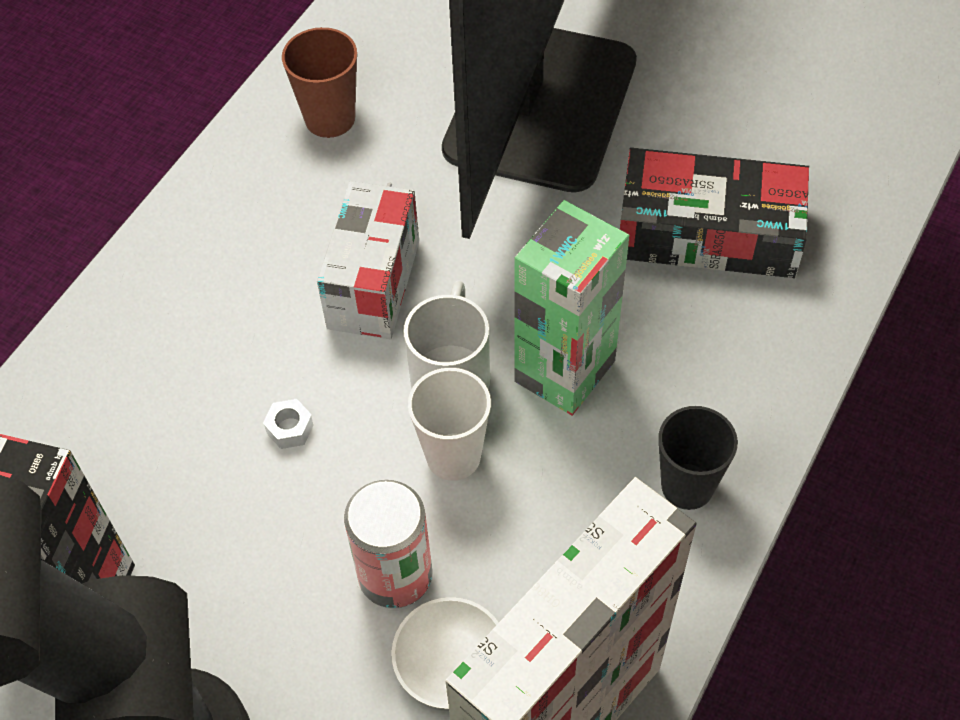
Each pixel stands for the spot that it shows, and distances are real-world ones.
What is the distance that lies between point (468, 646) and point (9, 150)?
1.583 metres

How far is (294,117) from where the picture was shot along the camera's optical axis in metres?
1.516

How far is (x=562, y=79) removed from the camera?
152.3 centimetres

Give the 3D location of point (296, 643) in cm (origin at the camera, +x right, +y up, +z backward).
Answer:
(-15.8, -24.3, -119.3)

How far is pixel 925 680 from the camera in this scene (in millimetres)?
1866

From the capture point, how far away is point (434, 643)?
1186 millimetres

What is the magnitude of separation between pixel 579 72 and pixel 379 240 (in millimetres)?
356

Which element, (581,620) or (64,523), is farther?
(64,523)

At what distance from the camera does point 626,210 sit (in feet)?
4.443

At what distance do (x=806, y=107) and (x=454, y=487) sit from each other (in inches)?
23.33

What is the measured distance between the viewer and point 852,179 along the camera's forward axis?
145.2 cm

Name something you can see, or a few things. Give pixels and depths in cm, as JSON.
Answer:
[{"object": "monitor", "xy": [553, 107], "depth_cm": 150.2}]

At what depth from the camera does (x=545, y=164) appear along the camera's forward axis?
4.787 feet

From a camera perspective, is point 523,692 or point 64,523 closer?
point 523,692

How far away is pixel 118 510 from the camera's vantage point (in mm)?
1265

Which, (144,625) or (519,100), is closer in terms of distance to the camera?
(144,625)

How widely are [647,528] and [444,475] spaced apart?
1.194ft

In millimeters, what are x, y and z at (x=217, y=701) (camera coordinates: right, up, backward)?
(-214, -278, -1131)
